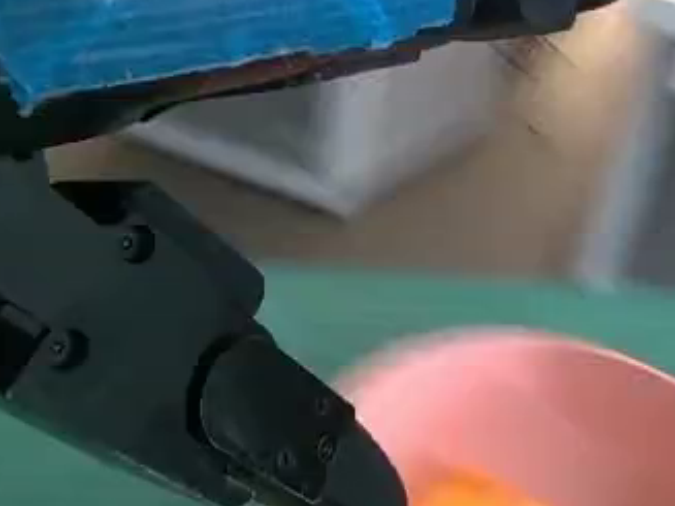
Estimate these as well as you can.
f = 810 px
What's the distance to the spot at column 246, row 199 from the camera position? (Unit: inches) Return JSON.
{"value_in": 71.4}
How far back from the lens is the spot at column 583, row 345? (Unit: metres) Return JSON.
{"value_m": 0.362}
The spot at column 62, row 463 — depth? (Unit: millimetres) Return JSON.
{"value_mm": 403}
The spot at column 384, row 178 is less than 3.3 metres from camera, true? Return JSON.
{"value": true}
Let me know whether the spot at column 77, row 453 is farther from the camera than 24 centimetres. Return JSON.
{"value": true}
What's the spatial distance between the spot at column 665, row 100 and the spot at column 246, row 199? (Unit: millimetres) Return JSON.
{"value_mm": 939}
